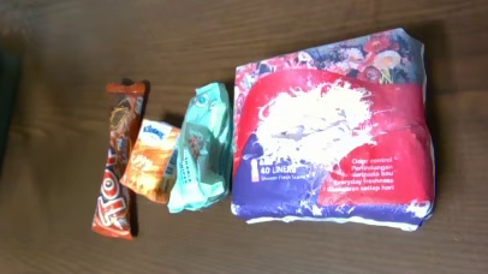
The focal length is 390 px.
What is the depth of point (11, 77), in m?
0.606
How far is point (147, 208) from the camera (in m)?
0.411
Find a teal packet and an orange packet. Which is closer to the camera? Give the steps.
Teal packet: pixel (204, 143), depth ≈ 33.9 cm
Orange packet: pixel (111, 225), depth ≈ 40.8 cm
Depths: 33.9 < 40.8
Closer to the camera: teal packet
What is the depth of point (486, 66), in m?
0.259
